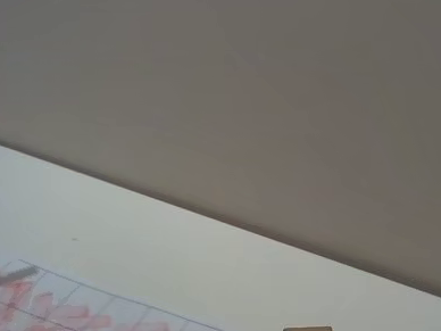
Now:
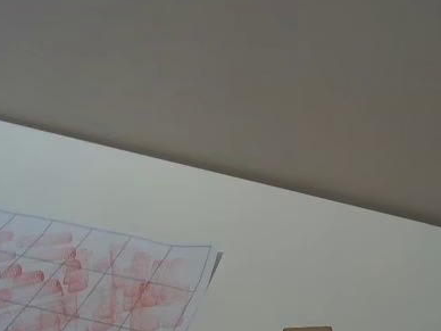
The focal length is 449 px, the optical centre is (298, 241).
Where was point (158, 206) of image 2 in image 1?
[258, 299]
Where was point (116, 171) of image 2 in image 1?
[215, 253]
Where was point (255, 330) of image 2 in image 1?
out of view
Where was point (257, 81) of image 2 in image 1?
[375, 175]
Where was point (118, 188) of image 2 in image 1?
[217, 274]
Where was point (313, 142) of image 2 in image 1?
[430, 242]
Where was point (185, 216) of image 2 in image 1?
[287, 314]
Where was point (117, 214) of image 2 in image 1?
[216, 306]
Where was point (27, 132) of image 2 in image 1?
[130, 203]
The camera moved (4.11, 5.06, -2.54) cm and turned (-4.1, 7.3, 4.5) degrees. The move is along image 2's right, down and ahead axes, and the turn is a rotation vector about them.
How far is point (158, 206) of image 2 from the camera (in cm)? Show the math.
In image 1: (258, 299)
Lens distortion: small
With the camera's turn undone = (258, 299) rotated by (4.1, -7.3, -4.5) degrees = (203, 273)
Disparity in y = 273 - 206 = 67 px
Pixels from centre = 273 - 241 = 32 px
Depth = (focal length × move down - pixels from centre × move ahead) / disparity = (449 × 5.06 - 32 × (-2.54)) / 67 = (2271.94 - (-81.28)) / 67 = 2353.22 / 67 = 35.1 cm
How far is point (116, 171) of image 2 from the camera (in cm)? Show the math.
In image 1: (215, 253)
Lens distortion: small
With the camera's turn undone = (215, 253) rotated by (4.1, -7.3, -4.5) degrees = (154, 230)
Disparity in y = 230 - 171 = 59 px
Pixels from centre = 230 - 241 = -11 px
Depth = (focal length × move down - pixels from centre × move ahead) / disparity = (449 × 5.06 - (-11) × (-2.54)) / 59 = (2271.94 - 27.94) / 59 = 2244 / 59 = 38.0 cm
